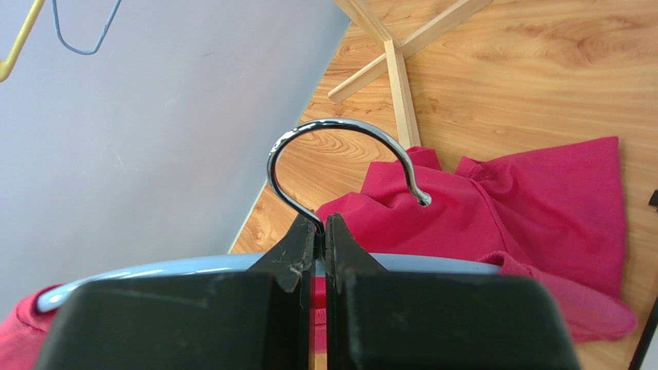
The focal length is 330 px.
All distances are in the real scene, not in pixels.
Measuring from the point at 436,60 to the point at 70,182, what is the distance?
0.616 meters

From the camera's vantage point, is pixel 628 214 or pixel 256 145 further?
pixel 256 145

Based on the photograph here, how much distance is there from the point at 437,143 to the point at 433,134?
1.4cm

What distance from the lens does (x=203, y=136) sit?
2.116 ft

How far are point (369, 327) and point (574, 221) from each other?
0.302 meters

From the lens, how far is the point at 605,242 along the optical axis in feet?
0.812

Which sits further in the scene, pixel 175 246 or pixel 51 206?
pixel 175 246

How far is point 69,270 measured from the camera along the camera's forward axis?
1.950 ft

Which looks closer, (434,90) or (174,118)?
(434,90)

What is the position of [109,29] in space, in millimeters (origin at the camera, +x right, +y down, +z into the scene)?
(-342, -246, 521)

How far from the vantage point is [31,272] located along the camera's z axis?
1.855 ft

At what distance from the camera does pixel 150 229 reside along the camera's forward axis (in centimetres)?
64.4

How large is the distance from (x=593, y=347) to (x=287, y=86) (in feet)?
2.082

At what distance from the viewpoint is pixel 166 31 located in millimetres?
564

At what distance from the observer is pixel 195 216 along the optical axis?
2.230 feet

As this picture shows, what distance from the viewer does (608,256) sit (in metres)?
0.244

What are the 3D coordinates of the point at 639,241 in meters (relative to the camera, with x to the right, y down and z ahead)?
(0.235, 0.043, 0.245)

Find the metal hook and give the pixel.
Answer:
(340, 124)

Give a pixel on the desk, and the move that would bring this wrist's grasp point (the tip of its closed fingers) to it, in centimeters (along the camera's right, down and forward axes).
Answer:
[540,69], offset (23.0, -13.8, 19.9)
